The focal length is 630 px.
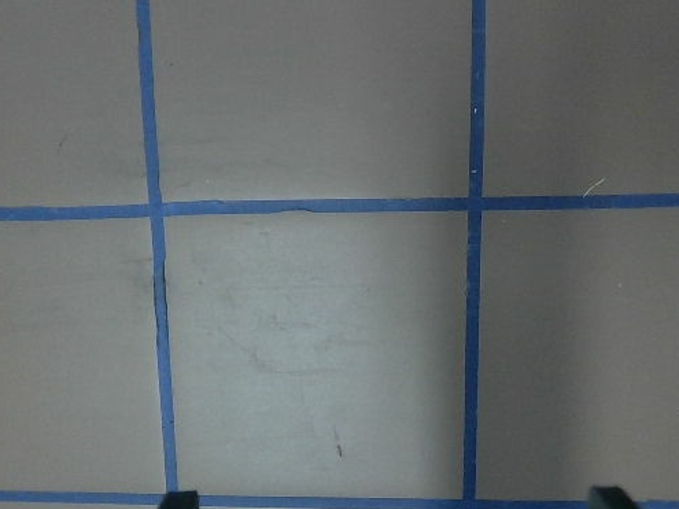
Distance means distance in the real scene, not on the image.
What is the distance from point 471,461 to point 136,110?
0.371 meters

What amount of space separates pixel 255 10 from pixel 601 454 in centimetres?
42.2

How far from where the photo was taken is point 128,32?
0.468m

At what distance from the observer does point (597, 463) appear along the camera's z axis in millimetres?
486

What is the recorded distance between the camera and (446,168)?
46.5 cm

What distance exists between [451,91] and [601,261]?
0.544ft

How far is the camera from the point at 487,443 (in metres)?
0.490

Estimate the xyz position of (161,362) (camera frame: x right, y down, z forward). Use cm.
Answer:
(-14.1, 8.6, 50.0)

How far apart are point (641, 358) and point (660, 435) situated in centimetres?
6.4

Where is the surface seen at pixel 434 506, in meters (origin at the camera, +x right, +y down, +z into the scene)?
(0.075, 0.201, 0.500)

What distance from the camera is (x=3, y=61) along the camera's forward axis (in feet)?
1.566

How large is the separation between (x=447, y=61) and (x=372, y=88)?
5.7 cm

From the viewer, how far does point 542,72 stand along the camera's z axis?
45.1cm

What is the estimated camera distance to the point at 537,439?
0.487m

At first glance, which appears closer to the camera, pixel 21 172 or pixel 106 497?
pixel 21 172

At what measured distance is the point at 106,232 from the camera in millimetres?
489

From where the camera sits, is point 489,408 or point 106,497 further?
point 106,497

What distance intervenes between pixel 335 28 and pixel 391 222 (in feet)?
0.476

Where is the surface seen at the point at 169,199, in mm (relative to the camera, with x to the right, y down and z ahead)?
(-129, -41, 482)

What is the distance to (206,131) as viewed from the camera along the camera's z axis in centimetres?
47.4
